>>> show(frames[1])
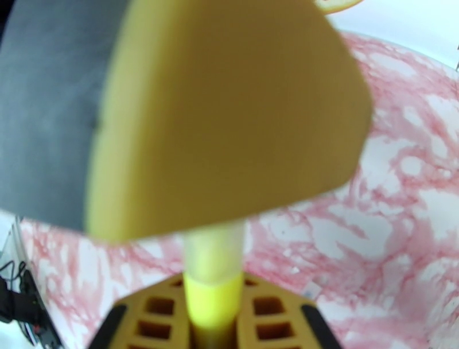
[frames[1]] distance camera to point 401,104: 226 mm.
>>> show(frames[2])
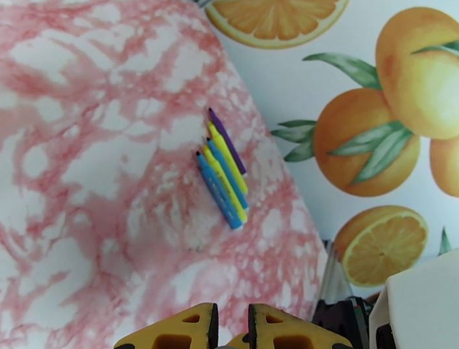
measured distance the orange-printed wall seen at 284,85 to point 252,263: 409 mm.
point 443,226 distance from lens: 555 mm.
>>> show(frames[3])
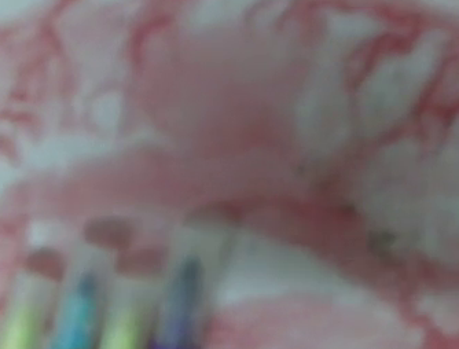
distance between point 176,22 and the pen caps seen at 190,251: 74 mm.
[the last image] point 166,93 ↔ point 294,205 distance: 53 mm.
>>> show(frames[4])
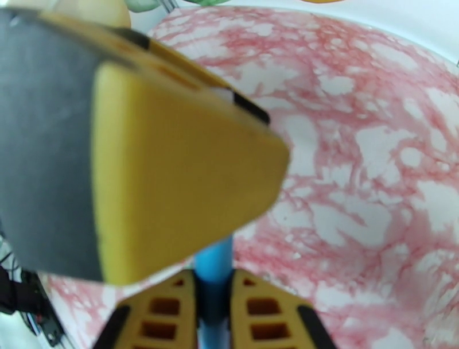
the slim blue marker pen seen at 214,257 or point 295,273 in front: The slim blue marker pen seen at 214,257.
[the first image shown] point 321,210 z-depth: 215 mm.
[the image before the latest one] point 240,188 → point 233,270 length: 25 mm.
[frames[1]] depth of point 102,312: 244 mm.
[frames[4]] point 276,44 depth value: 341 mm.
